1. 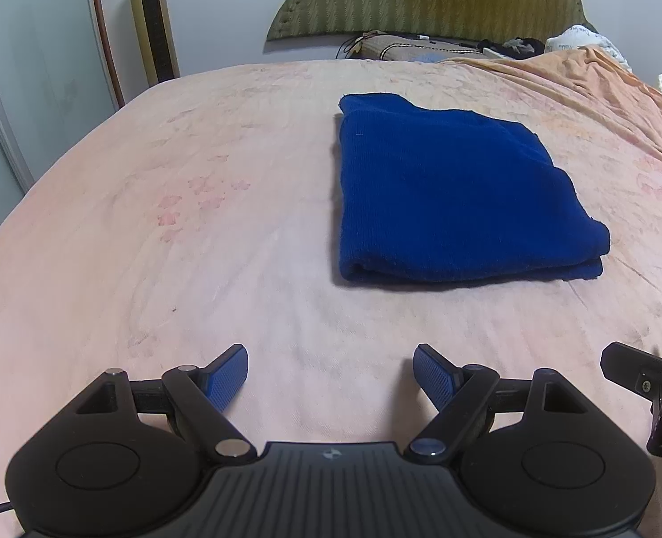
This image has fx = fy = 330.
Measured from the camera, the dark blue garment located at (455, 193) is 23cm away.
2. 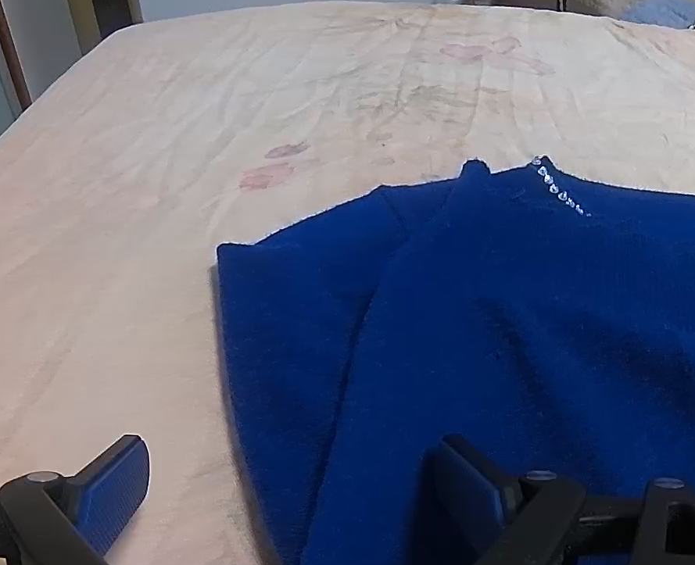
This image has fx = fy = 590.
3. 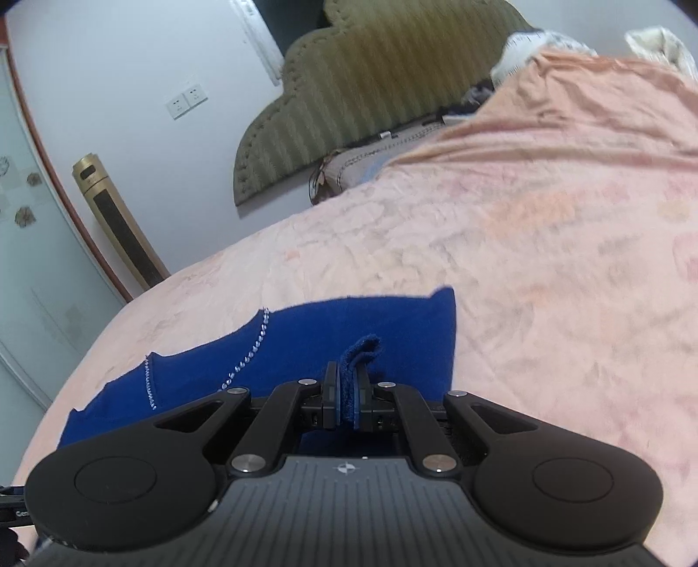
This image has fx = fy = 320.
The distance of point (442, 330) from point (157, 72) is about 156cm.
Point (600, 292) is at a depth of 17cm.
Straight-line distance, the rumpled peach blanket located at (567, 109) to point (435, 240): 41cm.
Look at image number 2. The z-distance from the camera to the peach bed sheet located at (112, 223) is 28cm.
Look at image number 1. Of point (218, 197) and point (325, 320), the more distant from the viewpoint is point (218, 197).
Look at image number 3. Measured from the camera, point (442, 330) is 20cm away.
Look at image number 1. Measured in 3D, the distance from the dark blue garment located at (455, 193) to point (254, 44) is 141cm.
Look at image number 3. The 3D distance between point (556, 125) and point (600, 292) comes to 35cm.
